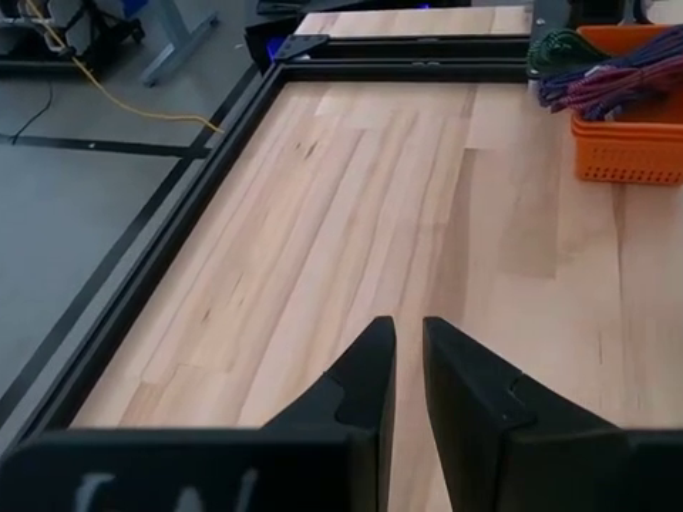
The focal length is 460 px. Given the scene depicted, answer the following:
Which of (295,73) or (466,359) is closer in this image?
(466,359)

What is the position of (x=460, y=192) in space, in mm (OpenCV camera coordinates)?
(112, -59, 428)

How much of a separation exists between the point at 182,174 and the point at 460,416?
2.166 m

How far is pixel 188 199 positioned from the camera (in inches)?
18.89

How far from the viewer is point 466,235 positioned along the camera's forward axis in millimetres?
396

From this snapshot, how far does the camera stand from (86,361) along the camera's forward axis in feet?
1.235

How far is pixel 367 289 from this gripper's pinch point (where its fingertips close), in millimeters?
274

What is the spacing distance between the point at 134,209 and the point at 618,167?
1.958 m

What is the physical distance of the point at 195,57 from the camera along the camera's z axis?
278.7 centimetres

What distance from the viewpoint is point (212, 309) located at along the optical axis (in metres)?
0.403

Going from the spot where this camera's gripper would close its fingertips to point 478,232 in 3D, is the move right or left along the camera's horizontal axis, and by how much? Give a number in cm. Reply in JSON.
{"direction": "right", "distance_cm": 10.3}

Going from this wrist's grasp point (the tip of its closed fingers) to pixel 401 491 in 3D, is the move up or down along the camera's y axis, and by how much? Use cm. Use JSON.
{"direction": "down", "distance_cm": 12.7}

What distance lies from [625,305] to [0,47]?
371.3 centimetres

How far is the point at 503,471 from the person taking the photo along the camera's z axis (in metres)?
0.059

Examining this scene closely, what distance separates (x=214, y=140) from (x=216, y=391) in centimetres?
200.8

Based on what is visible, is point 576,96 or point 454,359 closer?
point 454,359

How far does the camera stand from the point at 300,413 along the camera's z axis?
0.064 metres

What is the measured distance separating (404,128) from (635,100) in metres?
0.222

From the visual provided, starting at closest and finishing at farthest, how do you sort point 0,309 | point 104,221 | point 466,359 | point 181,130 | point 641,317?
1. point 466,359
2. point 641,317
3. point 0,309
4. point 104,221
5. point 181,130

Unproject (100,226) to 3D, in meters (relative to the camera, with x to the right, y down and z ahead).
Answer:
(-0.996, -0.121, 1.965)

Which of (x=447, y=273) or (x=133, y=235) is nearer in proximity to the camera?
(x=447, y=273)

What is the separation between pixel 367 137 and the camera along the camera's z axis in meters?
0.506

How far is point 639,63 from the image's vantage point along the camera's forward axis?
0.371 metres

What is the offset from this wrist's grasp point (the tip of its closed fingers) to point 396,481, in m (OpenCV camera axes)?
(0.018, 0.123, 0.179)

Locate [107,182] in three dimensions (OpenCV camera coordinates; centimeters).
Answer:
(-106.0, -33.3, 215.4)

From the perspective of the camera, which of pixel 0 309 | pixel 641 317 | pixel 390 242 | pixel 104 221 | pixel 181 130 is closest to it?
pixel 641 317

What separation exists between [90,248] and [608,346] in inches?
77.96
